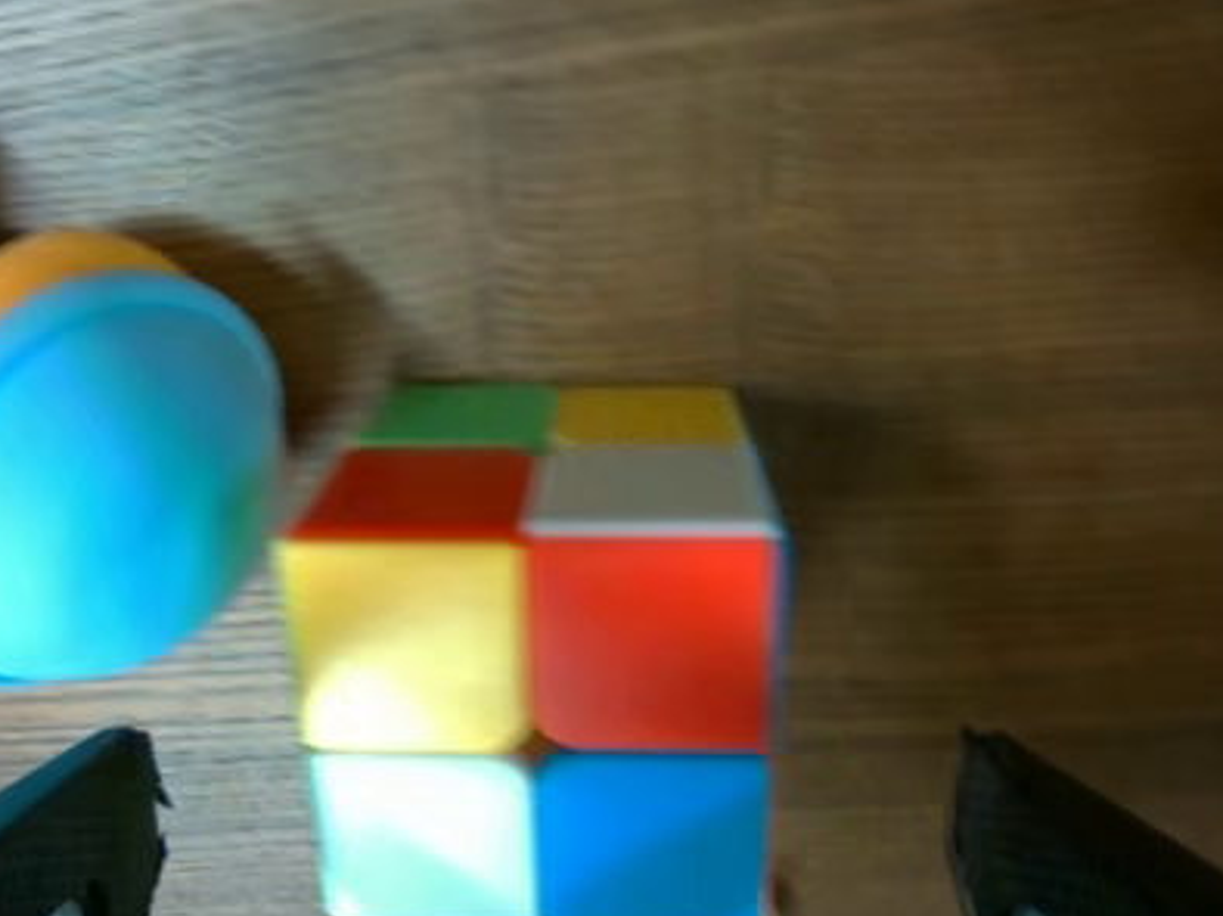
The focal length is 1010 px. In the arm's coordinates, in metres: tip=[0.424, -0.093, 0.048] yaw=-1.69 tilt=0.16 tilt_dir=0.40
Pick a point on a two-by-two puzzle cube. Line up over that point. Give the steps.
Two-by-two puzzle cube: pixel (535, 557)
Going straight down, the gripper lands at: (558, 726)
Error right in the image ~ -0.002 m
Error up in the image ~ 0.019 m
Image right, in the arm's axes = (cos(yaw), sin(yaw)) = (cos(-1.69), sin(-1.69)) = (-0.119, -0.993)
Image up, in the arm's axes = (-sin(yaw), cos(yaw)) = (0.993, -0.119)
Move = error right * image right + error up * image up = -0.002 * (-0.119, -0.993) + 0.019 * (0.993, -0.119) = (0.019, 0.000) m
New position = tip + move = (0.424, -0.093) + (0.019, 0.000) = (0.443, -0.093) m
Length of the move = sqrt(0.019**2 + 0.000**2) = 0.019 m
Lined up to begin with (within 0.02 m)? 0.019 < 0.02, so yes
